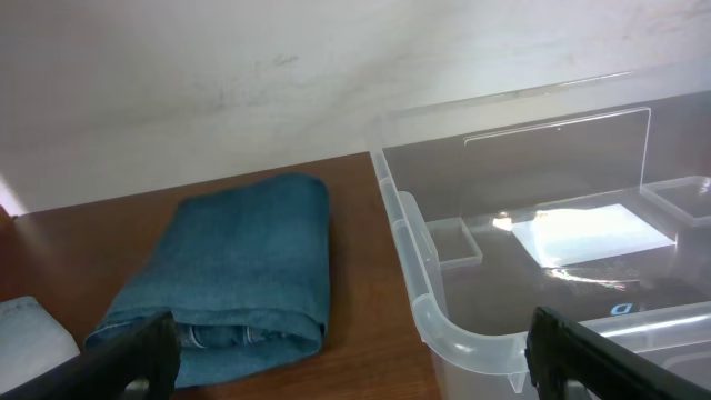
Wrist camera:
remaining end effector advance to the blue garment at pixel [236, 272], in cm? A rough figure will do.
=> 19
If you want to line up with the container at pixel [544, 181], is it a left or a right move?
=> right
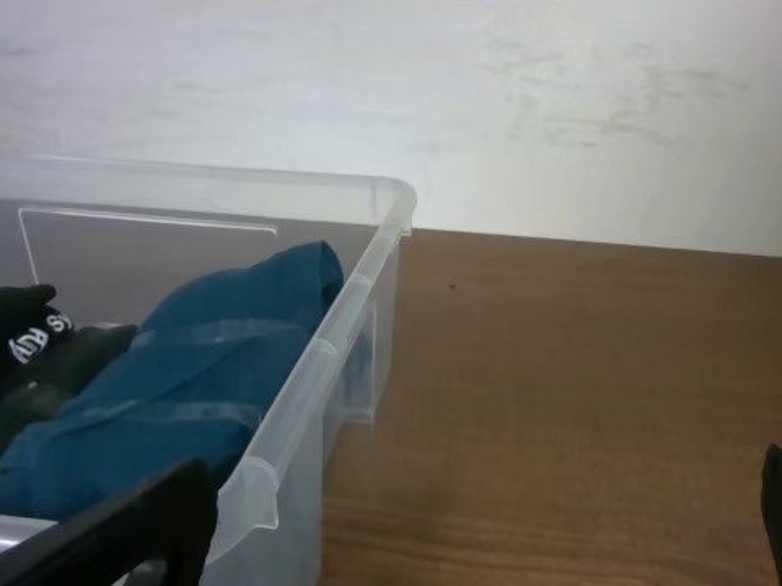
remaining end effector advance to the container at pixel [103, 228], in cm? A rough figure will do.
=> 29
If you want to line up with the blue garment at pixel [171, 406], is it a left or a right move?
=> left
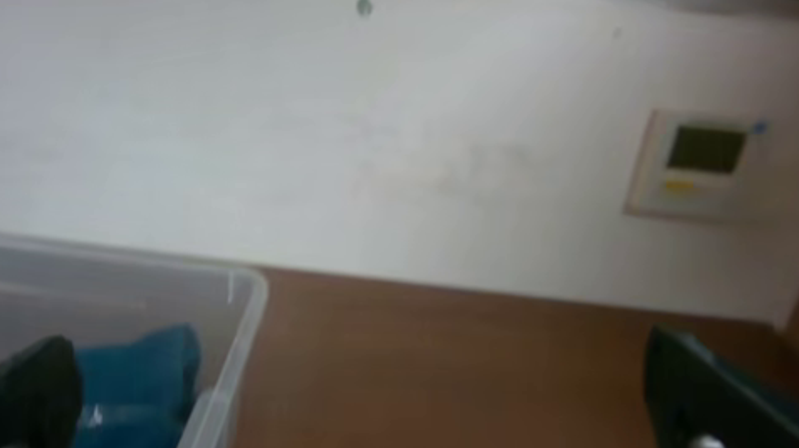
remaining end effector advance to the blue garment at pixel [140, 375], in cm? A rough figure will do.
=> 21
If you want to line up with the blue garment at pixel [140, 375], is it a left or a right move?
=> left
